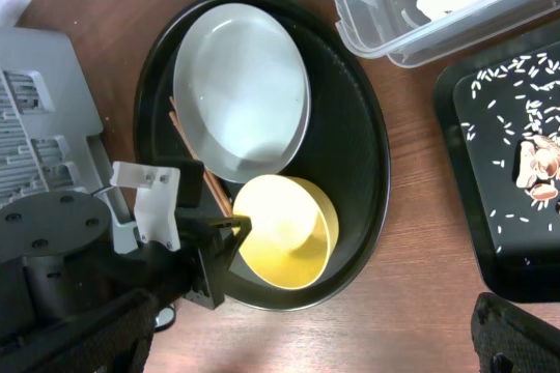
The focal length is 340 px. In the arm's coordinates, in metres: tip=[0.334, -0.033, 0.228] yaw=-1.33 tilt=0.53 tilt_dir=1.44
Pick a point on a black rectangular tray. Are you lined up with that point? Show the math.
Black rectangular tray: pixel (557, 264)
Spot straight below the gripper: (440, 169)
Error right in the image ≈ 0.096 m
Error up in the image ≈ -0.067 m
Image right, in the arm's axes = (cos(yaw), sin(yaw)) = (cos(-1.33), sin(-1.33)) = (0.238, -0.971)
Image up, in the arm's axes = (-sin(yaw), cos(yaw)) = (0.971, 0.238)
Move = error right * image right + error up * image up = 0.096 * (0.238, -0.971) + (-0.067) * (0.971, 0.238) = (-0.042, -0.109) m
Target = tip + move = (0.334, -0.033) + (-0.042, -0.109) = (0.292, -0.142) m
Length of the move = sqrt((-0.042)^2 + (-0.109)^2) = 0.117 m
Lined up (within 0.02 m)? 0.117 >= 0.02, so no
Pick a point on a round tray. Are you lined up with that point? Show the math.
Round tray: pixel (340, 161)
Spot straight below the gripper: (440, 169)
Error right in the image ≈ -0.095 m
Error up in the image ≈ 0.000 m
Image right, in the arm's axes = (cos(yaw), sin(yaw)) = (cos(-1.33), sin(-1.33)) = (0.238, -0.971)
Image up, in the arm's axes = (-sin(yaw), cos(yaw)) = (0.971, 0.238)
Move = error right * image right + error up * image up = -0.095 * (0.238, -0.971) + 0.000 * (0.971, 0.238) = (-0.023, 0.092) m
Target = tip + move = (0.334, -0.033) + (-0.023, 0.092) = (0.311, 0.059) m
Length of the move = sqrt((-0.023)^2 + 0.092^2) = 0.095 m
Lined up (within 0.02 m)? 0.095 >= 0.02, so no
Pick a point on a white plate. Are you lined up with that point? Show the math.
White plate: pixel (242, 86)
Spot straight below the gripper: (440, 169)
Error right in the image ≈ -0.217 m
Error up in the image ≈ 0.074 m
Image right, in the arm's axes = (cos(yaw), sin(yaw)) = (cos(-1.33), sin(-1.33)) = (0.238, -0.971)
Image up, in the arm's axes = (-sin(yaw), cos(yaw)) = (0.971, 0.238)
Move = error right * image right + error up * image up = -0.217 * (0.238, -0.971) + 0.074 * (0.971, 0.238) = (0.020, 0.228) m
Target = tip + move = (0.334, -0.033) + (0.020, 0.228) = (0.354, 0.195) m
Length of the move = sqrt(0.020^2 + 0.228^2) = 0.229 m
Lined up (within 0.02 m)? 0.229 >= 0.02, so no
